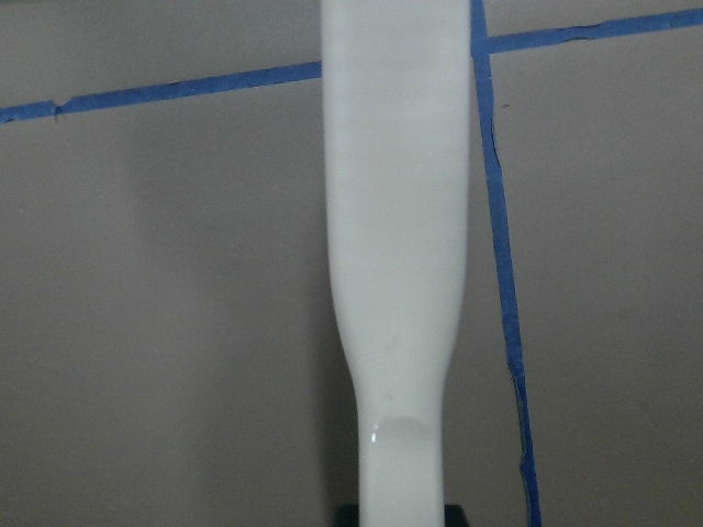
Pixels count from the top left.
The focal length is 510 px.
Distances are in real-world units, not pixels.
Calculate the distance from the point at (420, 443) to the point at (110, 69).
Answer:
12.2 inches
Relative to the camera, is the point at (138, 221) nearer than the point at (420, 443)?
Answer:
no
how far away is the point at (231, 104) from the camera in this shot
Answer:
12.5 inches
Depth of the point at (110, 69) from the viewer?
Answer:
12.6 inches
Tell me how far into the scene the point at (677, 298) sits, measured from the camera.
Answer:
12.1 inches
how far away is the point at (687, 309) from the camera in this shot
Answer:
12.1 inches
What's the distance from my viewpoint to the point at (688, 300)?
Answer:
12.1 inches
